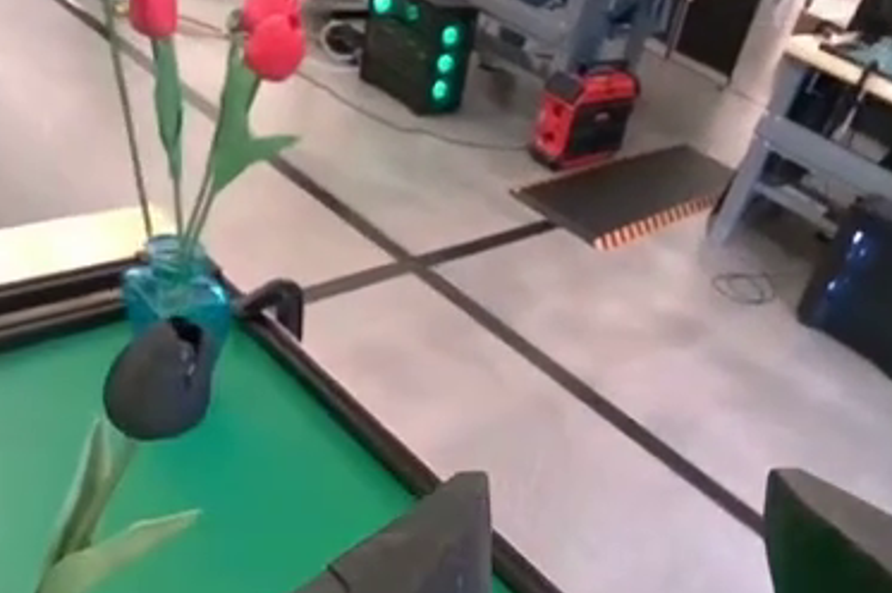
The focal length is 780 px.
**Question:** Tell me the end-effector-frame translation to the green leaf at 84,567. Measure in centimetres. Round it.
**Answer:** Shift 18 centimetres left, 10 centimetres down and 14 centimetres forward.

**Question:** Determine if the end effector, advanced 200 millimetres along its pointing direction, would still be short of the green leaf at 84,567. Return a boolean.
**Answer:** False

